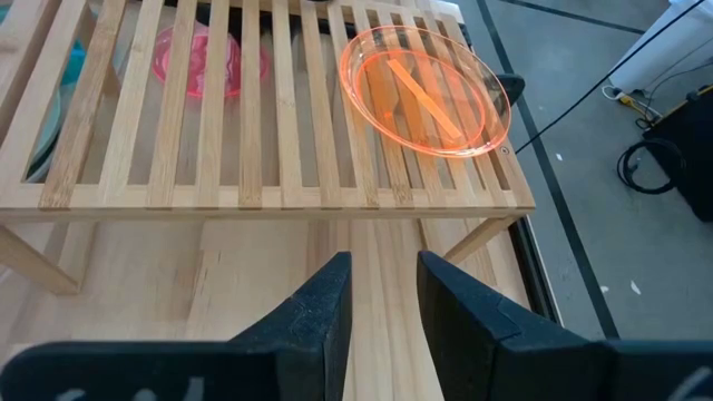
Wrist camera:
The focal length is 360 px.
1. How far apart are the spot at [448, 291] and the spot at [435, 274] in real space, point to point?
Approximately 9 mm
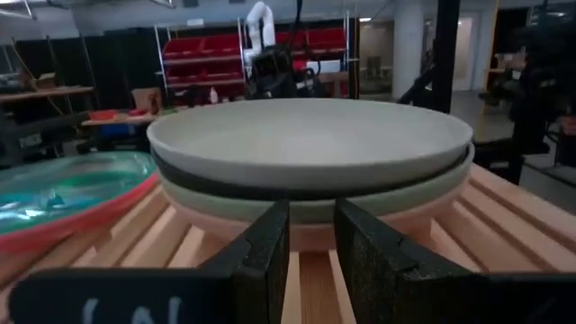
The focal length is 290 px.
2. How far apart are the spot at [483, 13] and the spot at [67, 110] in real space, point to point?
Approximately 6001 mm
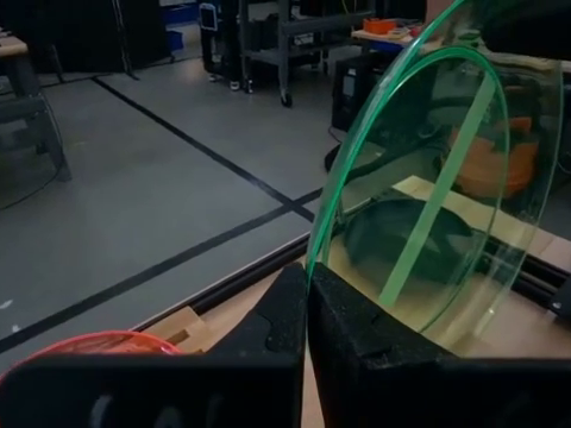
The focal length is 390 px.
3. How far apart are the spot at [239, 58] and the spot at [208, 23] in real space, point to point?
Approximately 583 mm
